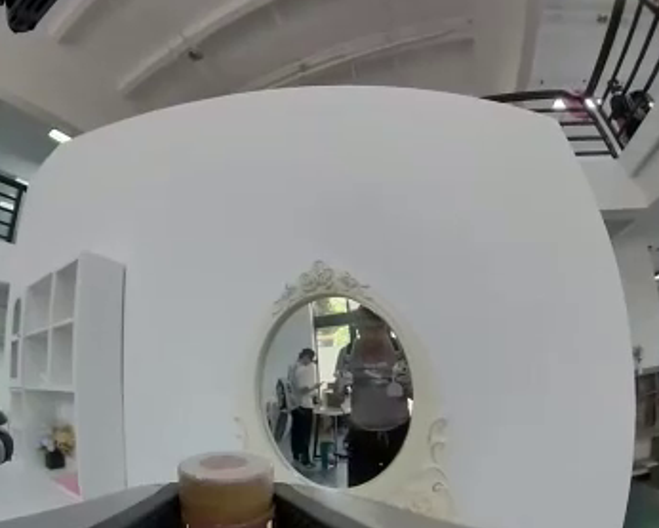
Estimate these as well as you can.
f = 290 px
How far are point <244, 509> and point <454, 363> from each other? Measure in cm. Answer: 79.9 cm.
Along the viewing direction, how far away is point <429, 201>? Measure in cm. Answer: 93.4 cm.
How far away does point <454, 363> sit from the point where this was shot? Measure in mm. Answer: 756 mm.
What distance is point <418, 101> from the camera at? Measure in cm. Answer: 109.6 cm.
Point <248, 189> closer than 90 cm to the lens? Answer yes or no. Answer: No.
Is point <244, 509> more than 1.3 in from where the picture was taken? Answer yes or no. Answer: Yes.
